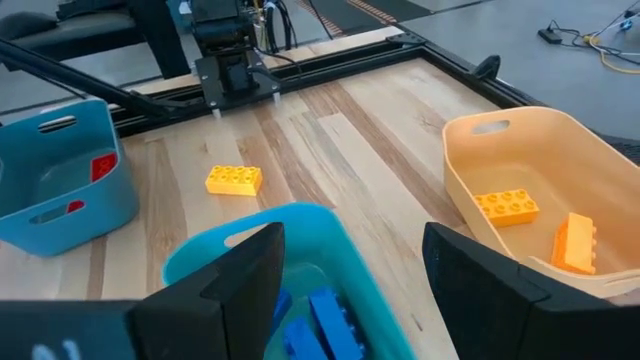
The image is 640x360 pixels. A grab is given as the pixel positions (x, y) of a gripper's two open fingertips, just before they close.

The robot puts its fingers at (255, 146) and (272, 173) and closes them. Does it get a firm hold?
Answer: No

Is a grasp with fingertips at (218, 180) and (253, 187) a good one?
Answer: No

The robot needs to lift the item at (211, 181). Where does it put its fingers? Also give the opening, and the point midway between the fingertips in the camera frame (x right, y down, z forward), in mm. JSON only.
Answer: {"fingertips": [[203, 184], [268, 180]], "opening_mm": 87, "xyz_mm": [-116, 1, 420]}

